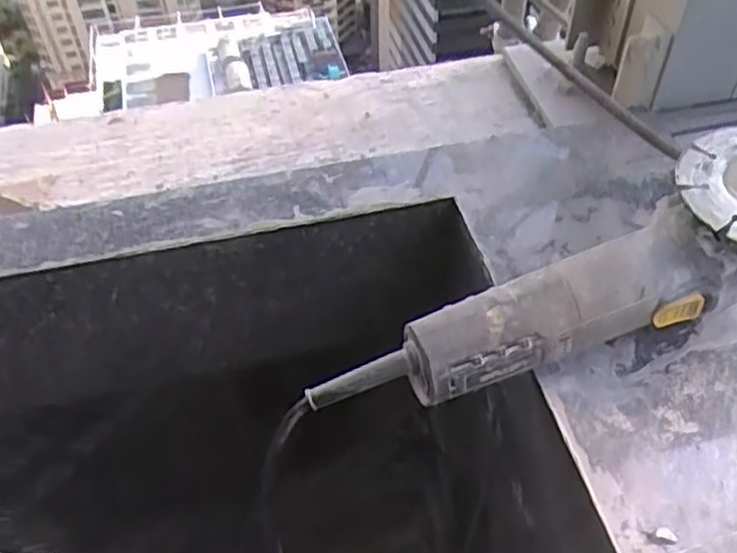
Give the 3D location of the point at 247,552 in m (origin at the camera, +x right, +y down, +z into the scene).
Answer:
(-0.199, 0.457, 1.198)

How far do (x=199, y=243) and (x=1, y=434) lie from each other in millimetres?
343

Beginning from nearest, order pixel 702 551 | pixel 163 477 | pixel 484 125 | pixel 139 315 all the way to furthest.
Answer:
pixel 702 551 → pixel 139 315 → pixel 484 125 → pixel 163 477

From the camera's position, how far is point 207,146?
623mm

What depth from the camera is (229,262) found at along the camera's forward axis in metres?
0.551

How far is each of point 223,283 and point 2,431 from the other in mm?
311

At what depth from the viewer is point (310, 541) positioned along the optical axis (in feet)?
4.122

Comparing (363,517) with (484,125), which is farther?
(363,517)

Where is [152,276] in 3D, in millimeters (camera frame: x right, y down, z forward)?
(-161, 0, 543)

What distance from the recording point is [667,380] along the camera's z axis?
438 millimetres

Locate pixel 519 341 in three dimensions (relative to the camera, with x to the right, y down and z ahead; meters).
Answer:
(0.086, 0.037, 0.405)

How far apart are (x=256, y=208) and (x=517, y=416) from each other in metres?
0.251

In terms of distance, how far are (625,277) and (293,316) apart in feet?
0.952

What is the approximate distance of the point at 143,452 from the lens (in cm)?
86.2

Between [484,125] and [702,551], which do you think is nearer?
[702,551]

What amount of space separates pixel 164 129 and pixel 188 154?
1.81 inches

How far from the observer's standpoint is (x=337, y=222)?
0.550 m

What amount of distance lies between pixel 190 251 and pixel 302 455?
56.9 centimetres

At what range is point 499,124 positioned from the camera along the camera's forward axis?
0.645m

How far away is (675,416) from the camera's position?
0.422m

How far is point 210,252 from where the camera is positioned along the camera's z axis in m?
0.539

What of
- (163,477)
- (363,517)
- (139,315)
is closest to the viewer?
(139,315)

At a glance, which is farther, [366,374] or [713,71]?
[713,71]
